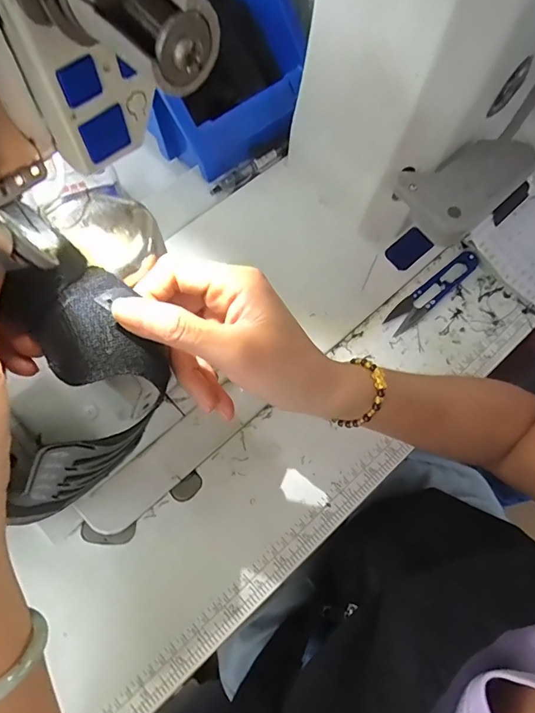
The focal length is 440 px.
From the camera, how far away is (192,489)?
0.365m

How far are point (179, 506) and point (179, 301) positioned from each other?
0.620ft

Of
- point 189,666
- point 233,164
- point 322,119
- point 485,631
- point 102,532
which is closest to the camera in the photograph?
point 485,631

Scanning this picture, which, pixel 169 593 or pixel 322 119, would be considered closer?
pixel 169 593

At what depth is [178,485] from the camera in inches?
14.39

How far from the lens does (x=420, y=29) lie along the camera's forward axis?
0.956ft

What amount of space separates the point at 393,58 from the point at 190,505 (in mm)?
357

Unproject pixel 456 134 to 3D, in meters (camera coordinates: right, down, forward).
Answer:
(0.144, -0.165, 0.347)

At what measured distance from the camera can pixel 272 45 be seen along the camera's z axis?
1.595 feet

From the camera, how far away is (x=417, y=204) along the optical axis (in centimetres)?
35.8

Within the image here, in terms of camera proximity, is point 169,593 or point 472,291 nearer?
point 169,593

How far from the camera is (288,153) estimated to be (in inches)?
18.37

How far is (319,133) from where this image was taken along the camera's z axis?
0.413m

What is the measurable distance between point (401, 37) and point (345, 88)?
0.067 m

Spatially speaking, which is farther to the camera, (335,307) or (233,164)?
(233,164)

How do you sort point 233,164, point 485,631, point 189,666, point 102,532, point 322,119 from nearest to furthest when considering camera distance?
point 485,631 → point 189,666 → point 102,532 → point 322,119 → point 233,164

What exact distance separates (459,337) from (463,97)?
0.623 feet

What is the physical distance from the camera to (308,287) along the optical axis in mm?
426

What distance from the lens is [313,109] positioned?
1.324 ft

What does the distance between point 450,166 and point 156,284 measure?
0.264 m

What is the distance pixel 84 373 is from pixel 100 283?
0.146 feet

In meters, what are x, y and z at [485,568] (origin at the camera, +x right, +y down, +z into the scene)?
(0.136, 0.133, 0.252)

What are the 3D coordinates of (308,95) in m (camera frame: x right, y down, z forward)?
(0.036, -0.214, 0.399)
